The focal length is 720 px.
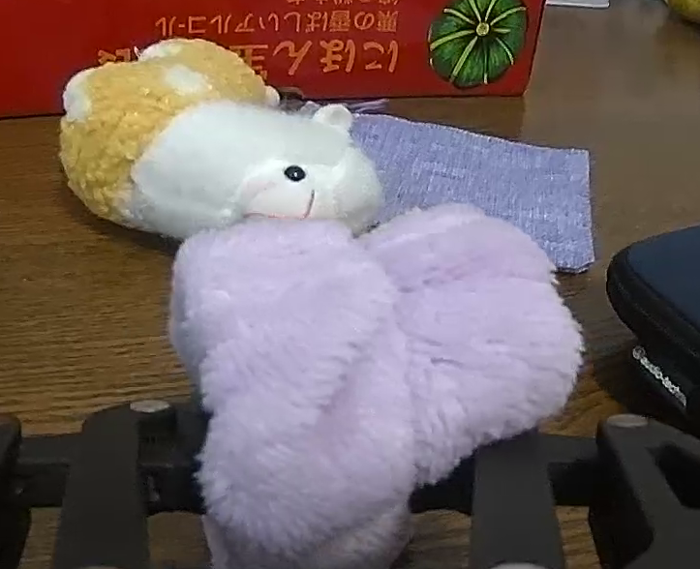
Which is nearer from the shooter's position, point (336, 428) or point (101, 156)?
point (336, 428)

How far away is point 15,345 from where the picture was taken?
0.673 feet

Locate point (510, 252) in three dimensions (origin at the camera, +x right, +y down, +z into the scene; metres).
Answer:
(0.024, -0.005, 0.106)

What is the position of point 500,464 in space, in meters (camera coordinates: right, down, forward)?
(0.019, 0.023, 0.089)

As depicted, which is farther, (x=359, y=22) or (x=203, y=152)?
(x=359, y=22)

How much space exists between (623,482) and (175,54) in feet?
0.773

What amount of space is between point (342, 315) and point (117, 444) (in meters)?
0.034

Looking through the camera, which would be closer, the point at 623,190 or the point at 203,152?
the point at 203,152

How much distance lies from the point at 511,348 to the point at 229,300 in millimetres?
39

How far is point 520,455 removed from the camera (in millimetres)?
92

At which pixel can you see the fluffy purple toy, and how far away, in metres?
(363, 355), 0.092 metres

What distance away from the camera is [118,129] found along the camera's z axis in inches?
8.81

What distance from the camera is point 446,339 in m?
0.095

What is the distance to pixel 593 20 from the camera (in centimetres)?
54.4

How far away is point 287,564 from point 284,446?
0.057ft

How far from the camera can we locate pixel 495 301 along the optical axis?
3.88 inches

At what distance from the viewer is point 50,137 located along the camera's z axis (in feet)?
1.025

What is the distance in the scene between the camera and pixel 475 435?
92 mm
